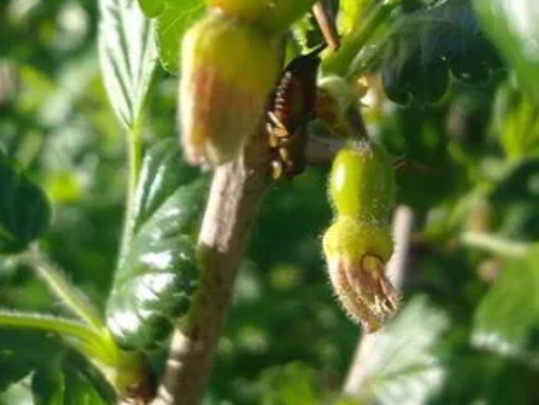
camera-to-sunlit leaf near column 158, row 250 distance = 11.8 centimetres.
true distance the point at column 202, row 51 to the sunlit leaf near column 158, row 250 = 2.5 centimetres.
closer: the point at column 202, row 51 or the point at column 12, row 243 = The point at column 202, row 51.
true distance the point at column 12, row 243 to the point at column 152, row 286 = 2.1 centimetres.
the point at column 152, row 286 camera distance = 11.5 centimetres.
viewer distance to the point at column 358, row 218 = 10.7 centimetres.
